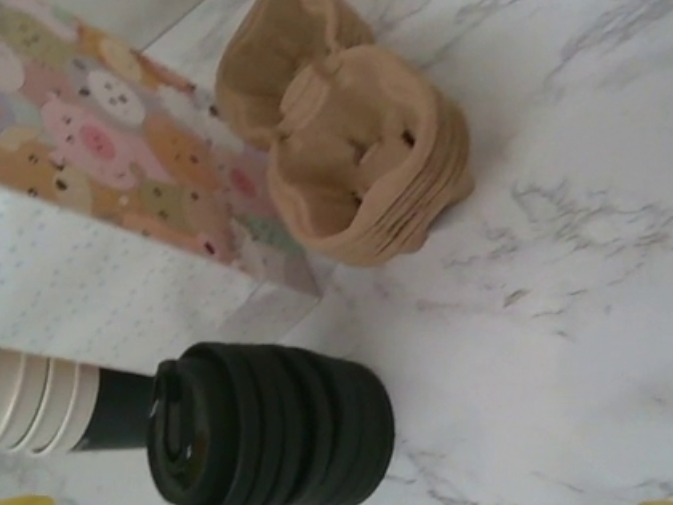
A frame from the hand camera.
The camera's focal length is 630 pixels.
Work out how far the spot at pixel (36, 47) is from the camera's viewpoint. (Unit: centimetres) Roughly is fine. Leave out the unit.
37
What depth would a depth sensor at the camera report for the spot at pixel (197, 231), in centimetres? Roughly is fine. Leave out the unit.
37
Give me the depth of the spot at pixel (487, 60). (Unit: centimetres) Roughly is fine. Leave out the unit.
38
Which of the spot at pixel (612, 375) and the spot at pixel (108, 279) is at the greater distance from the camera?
spot at pixel (108, 279)
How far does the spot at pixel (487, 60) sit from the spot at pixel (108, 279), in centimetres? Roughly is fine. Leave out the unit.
26
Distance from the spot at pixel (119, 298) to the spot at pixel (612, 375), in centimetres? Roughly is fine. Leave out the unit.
26
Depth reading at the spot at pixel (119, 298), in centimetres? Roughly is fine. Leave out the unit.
36
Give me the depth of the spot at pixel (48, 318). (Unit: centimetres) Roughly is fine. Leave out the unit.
36
